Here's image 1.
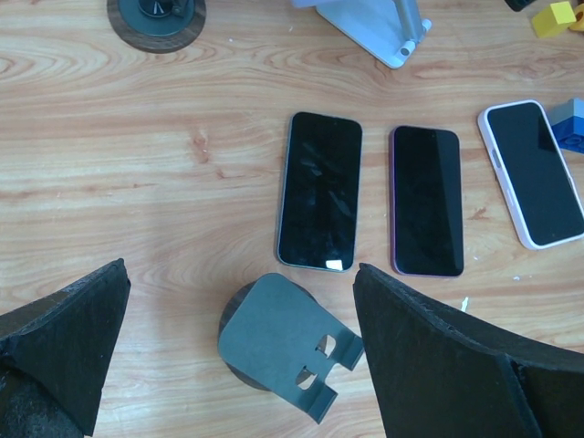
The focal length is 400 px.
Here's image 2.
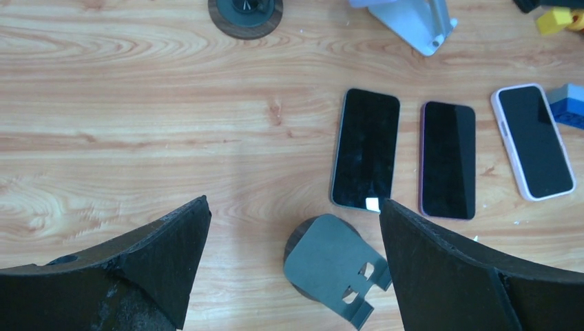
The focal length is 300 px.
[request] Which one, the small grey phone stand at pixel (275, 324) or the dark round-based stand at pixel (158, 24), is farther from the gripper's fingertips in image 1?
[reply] dark round-based stand
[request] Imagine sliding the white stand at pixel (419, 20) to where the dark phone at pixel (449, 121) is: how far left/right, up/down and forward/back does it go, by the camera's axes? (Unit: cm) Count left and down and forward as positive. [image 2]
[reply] -2.9, 13.9, -2.1
